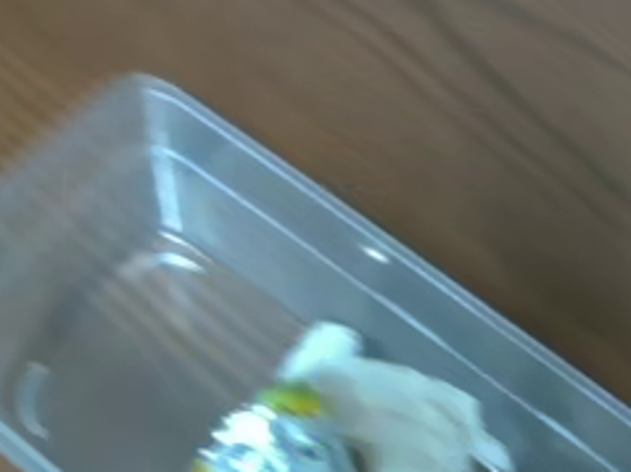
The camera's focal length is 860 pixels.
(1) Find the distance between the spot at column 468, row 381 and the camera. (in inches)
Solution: It's 12.6 inches away.
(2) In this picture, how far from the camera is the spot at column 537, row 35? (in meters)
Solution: I'd say 0.477 meters.
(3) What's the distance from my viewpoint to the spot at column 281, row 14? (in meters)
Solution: Roughly 0.463 meters from the viewpoint.
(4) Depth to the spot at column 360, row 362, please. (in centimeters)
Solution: I'd estimate 34.3 centimeters.
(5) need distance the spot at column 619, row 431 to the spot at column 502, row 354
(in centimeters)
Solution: Estimated: 4.7 centimeters.
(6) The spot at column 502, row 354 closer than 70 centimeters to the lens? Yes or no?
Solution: yes
